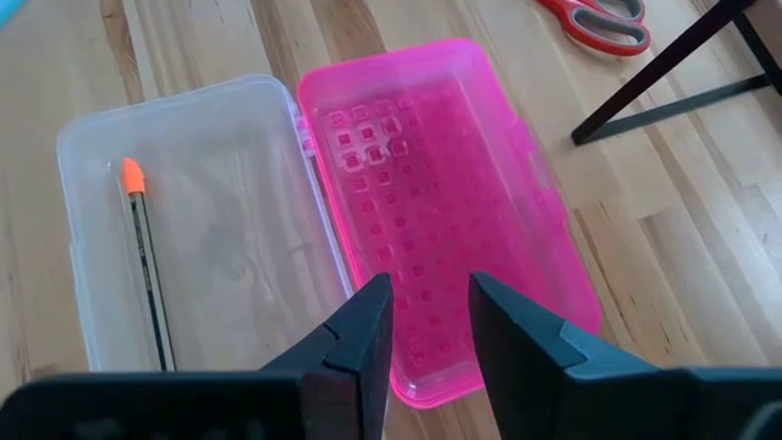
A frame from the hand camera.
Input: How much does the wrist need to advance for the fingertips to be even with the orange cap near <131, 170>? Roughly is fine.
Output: 149 millimeters
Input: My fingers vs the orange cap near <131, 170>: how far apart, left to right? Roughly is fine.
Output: left by 180 millimeters
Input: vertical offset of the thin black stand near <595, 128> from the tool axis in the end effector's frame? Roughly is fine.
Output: up by 19 millimeters
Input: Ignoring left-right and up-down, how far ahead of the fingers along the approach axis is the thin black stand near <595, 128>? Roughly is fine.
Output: 191 millimeters
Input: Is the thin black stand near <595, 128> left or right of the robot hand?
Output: right
